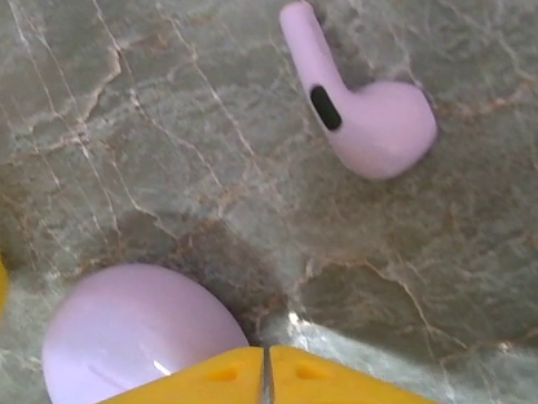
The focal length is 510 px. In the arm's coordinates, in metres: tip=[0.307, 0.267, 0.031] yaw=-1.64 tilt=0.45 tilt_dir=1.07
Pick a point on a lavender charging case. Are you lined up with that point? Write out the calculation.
Lavender charging case: pixel (141, 336)
Where the gripper would land: (294, 330)
Offset right in the picture: about -0.023 m
Offset up in the picture: about 0.004 m
Picture right, in the arm's axes = (cos(yaw), sin(yaw)) = (cos(-1.64), sin(-1.64)) = (-0.069, -0.998)
Picture up, in the arm's axes = (-sin(yaw), cos(yaw)) = (0.998, -0.069)
Move = offset right * picture right + offset up * picture up = -0.023 * (-0.069, -0.998) + 0.004 * (0.998, -0.069) = (0.006, 0.023) m
New position = tip + move = (0.307, 0.267) + (0.006, 0.023) = (0.313, 0.290) m
Length of the move = sqrt(0.006^2 + 0.023^2) = 0.024 m
Lined up (within 0.02 m)? 0.024 >= 0.02, so no
